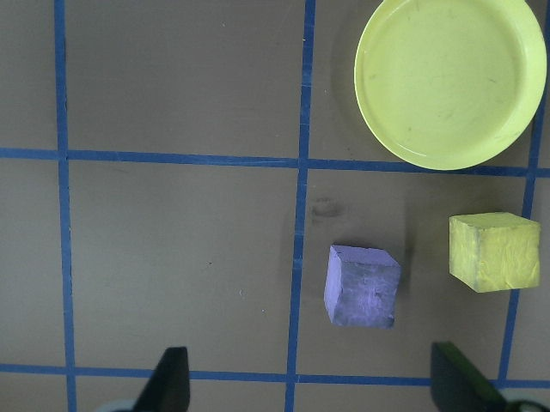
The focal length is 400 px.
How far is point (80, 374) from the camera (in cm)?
44.4
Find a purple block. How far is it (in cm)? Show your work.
Position in the image: (363, 286)
Edge pixels: (357, 326), (366, 248)
Apparent span = √((366 - 357)² + (326 - 248)²) = 79 px
True span ≈ 7.9 cm
Distance from the camera = focal length × true span / apparent span = 400 × 7.9 / 79 = 40.0 cm
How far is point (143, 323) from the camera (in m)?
0.435
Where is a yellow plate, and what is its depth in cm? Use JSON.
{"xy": [448, 78], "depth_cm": 39.7}
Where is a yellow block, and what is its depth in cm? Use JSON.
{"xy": [493, 251], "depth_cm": 36.6}
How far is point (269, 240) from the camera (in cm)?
42.2
